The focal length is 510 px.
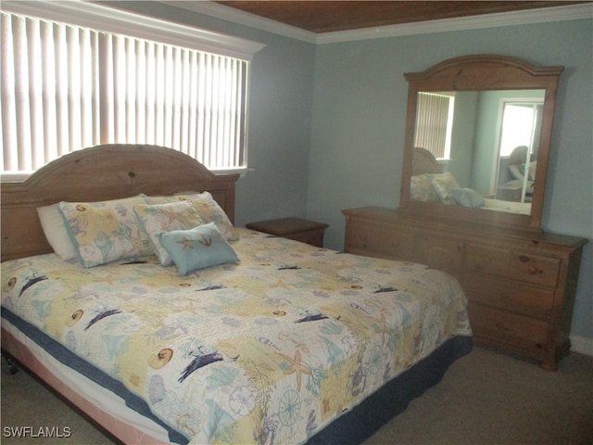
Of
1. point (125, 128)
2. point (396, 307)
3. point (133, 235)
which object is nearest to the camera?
point (396, 307)

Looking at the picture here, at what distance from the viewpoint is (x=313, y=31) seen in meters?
4.45

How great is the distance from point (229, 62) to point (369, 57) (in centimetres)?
124

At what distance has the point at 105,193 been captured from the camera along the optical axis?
321cm

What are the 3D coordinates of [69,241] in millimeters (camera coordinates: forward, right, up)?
(2805, -1262, -105)

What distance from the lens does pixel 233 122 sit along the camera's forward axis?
4129 millimetres

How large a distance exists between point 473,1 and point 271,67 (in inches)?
66.9

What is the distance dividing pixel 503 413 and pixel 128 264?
2.17 metres

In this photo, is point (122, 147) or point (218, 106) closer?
point (122, 147)

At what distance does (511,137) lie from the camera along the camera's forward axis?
11.8 ft

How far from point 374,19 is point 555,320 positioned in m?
2.52

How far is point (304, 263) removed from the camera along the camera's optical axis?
296cm

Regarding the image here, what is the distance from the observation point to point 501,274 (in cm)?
342

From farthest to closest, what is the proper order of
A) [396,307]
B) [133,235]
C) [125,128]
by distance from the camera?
[125,128], [133,235], [396,307]

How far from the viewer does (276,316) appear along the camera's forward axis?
209 centimetres

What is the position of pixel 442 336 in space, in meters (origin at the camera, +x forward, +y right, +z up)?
(2.70, 0.78, -0.61)

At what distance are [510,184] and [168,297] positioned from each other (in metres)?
2.57

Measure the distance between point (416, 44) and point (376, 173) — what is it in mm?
1112

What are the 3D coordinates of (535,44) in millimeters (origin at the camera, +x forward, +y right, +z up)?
(3520, 1662, 1236)

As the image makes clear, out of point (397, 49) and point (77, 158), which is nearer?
point (77, 158)

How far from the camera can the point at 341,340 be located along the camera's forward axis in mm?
2006

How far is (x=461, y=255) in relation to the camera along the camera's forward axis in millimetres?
3588
